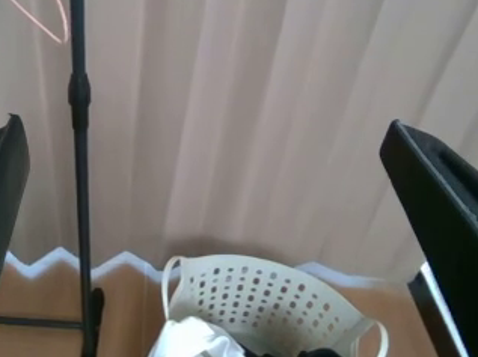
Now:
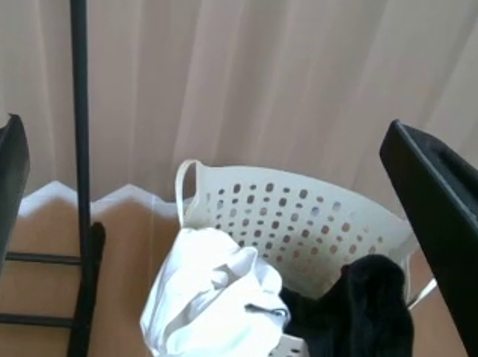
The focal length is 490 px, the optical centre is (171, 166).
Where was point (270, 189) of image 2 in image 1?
[245, 271]
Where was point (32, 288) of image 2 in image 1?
[41, 351]
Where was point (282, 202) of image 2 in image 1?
[256, 281]
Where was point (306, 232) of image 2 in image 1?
[277, 305]
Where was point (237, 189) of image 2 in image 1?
[217, 271]
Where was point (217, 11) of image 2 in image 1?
[199, 124]
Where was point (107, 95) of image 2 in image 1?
[106, 184]
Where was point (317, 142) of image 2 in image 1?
[289, 220]
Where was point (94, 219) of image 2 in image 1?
[94, 284]
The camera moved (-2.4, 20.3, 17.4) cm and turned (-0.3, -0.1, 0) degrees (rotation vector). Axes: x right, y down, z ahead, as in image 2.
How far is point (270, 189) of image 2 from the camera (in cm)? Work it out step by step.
Match in image 1: (245, 271)
Lens distortion: small
Without the rotation = (245, 271) rotated by (0.3, 0.1, 0) degrees = (246, 268)
Shift in y = 268 - 189 = 79 px
Pixels from centre = 268 - 166 = 102 px
Depth = (focal length · move down - pixels from centre · move ahead) / shift = (490 · 20.3 - 102 · 17.4) / 79 = (9947 - 1774.8) / 79 = 8172.2 / 79 = 103.4 cm
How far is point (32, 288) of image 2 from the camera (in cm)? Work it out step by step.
Match in image 1: (41, 351)
Lens distortion: small
Without the rotation = (41, 351) rotated by (0.3, 0.1, 0) degrees = (42, 348)
Shift in y = 348 - 288 = 60 px
Pixels from centre = 348 - 166 = 182 px
Depth = (focal length · move down - pixels from centre · move ahead) / shift = (490 · 20.3 - 182 · 17.4) / 60 = (9947 - 3166.8) / 60 = 6780.2 / 60 = 113.0 cm
